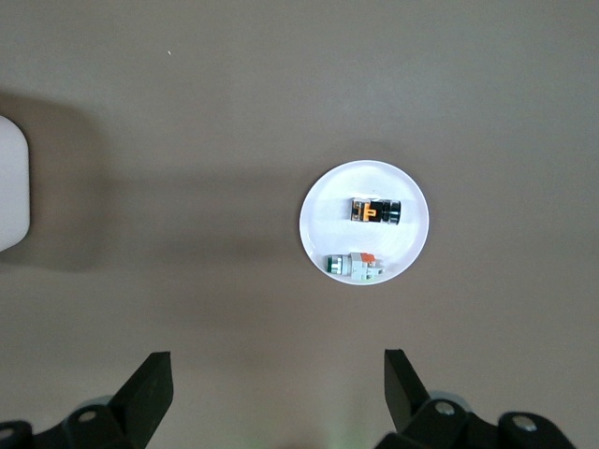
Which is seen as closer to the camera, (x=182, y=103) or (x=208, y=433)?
(x=182, y=103)

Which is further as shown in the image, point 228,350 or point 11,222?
point 228,350

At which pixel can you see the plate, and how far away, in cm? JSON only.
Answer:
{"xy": [402, 238], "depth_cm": 53.7}

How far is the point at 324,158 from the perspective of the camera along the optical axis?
51.6 centimetres

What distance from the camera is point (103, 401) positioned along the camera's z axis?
2.065 ft

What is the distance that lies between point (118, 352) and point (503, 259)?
0.635m

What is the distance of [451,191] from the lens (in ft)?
1.709

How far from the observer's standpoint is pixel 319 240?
0.541 meters

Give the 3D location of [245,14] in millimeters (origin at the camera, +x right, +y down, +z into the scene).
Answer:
(-74, -278, 473)

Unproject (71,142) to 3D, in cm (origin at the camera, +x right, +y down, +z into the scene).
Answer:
(-33.4, -12.1, 52.1)

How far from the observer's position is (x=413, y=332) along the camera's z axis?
577 millimetres

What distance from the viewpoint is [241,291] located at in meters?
0.570

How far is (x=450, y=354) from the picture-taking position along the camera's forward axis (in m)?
0.584

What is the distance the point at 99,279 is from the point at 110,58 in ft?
1.083

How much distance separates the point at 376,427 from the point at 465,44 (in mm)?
614

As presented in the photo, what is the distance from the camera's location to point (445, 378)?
595 millimetres

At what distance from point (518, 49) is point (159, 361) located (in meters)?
0.555
